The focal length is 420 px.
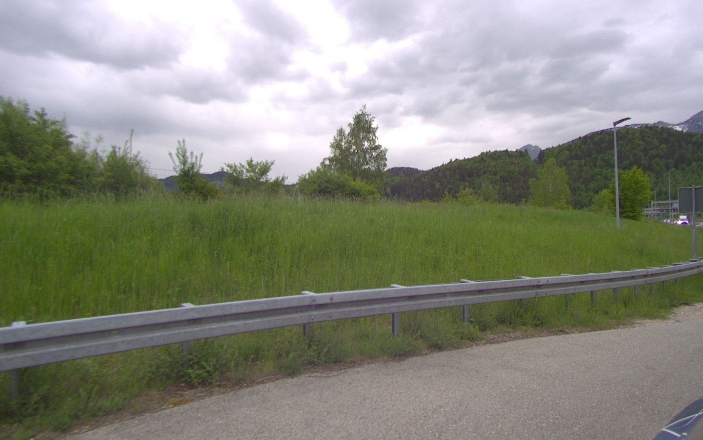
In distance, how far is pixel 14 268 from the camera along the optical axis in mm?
5435

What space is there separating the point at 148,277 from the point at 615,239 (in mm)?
16521

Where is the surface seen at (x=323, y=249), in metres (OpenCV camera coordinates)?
(-0.59, 0.59, 8.61)

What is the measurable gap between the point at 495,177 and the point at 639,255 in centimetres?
2726

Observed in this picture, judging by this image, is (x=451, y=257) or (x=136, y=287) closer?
(x=136, y=287)

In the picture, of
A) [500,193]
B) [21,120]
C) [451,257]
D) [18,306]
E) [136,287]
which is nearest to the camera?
[18,306]

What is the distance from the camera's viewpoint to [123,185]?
42.1 feet

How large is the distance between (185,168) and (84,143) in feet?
12.6

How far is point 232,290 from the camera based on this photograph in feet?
21.5

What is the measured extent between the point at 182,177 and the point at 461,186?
3129cm

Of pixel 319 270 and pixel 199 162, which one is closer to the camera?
pixel 319 270

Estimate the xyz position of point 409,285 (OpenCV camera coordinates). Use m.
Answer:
(1.14, 1.23, 8.21)

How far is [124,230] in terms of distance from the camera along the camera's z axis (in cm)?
695

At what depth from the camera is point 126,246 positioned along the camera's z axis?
679 cm

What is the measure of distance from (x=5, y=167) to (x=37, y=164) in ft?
2.17

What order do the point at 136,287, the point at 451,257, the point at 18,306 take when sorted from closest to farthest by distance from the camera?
the point at 18,306
the point at 136,287
the point at 451,257

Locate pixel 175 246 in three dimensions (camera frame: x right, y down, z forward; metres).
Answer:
(-2.89, 0.41, 6.75)

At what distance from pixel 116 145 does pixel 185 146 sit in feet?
7.86

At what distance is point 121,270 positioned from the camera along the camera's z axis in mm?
6176

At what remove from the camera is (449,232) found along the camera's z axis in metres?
11.6

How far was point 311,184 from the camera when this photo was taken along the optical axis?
2184 centimetres

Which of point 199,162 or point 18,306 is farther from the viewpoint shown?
point 199,162

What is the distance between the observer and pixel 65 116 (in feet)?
43.0
